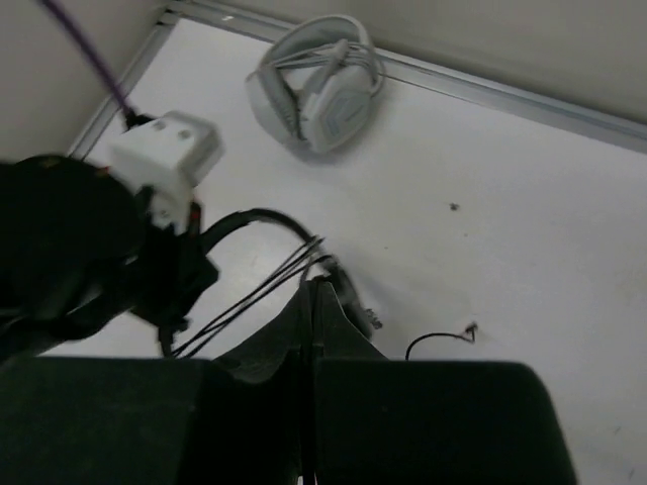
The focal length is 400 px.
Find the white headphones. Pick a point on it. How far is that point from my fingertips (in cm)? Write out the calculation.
Where the fingertips would meet: pixel (316, 290), depth ≈ 14.9 cm
White headphones: pixel (321, 115), depth ≈ 47.5 cm
Forward = object depth − fingertip depth = 47.5 − 14.9 = 32.6 cm
Right of the fingertips ≈ -0.7 cm
Down from the fingertips ≈ -16.8 cm
Total distance = √(forward² + right² + down²) = √(32.6² + (-0.7)² + (-16.8)²) = 36.7 cm
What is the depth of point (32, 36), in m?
0.595
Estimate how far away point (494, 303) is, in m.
0.442
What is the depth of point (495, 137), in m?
0.498
